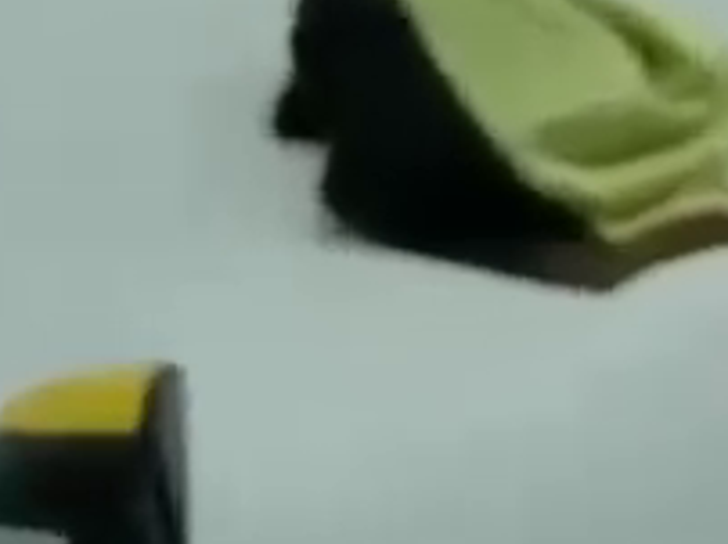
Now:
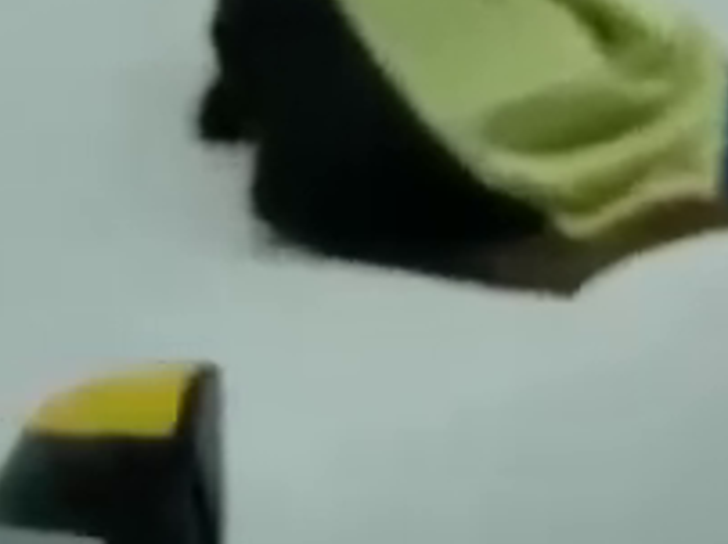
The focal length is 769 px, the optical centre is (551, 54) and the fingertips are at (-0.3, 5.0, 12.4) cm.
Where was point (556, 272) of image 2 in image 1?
[594, 272]
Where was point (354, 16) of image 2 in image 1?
[426, 32]
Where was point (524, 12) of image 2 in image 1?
[578, 36]
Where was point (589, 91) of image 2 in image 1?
[632, 110]
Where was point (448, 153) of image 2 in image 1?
[504, 161]
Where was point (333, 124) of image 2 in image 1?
[403, 129]
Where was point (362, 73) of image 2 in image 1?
[431, 85]
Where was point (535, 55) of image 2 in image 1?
[586, 76]
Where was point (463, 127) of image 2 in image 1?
[518, 138]
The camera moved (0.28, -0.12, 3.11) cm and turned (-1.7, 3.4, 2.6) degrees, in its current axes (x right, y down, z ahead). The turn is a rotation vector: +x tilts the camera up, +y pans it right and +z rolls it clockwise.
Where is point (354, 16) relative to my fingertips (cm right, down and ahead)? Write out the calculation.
Same point in image 1: (426, 32)
Lens distortion: too large to triangulate
Depth by eye ~ 29.8 cm
Right of the camera ~ -7.8 cm
Down from the camera ~ -1.5 cm
From the fingertips = (right, down, depth) - fingertips = (-7.8, -1.5, 29.8) - (-0.3, 5.0, 12.4) = (-7.5, -6.5, 17.4) cm
Between the fingers? no
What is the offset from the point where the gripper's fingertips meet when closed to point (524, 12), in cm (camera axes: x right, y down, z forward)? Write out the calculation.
Same point in image 1: (578, 36)
Lens distortion: small
Corrected for the turn = (578, 36) rotated by (1.7, -3.4, -2.6) degrees = (531, 13)
Parallax in x = 531 - 524 = 7 px, too small to triangulate
Depth by eye ~ 33.8 cm
Right of the camera = (x - centre x) * depth / focal length = (524 - 551) * 33.8 / 769 = -1.2 cm
Down from the camera = (y - centre y) * depth / focal length = (12 - 54) * 33.8 / 769 = -1.8 cm
From the fingertips = (right, down, depth) - fingertips = (-1.2, -1.8, 33.8) - (-0.3, 5.0, 12.4) = (-0.9, -6.8, 21.4) cm
Between the fingers? no
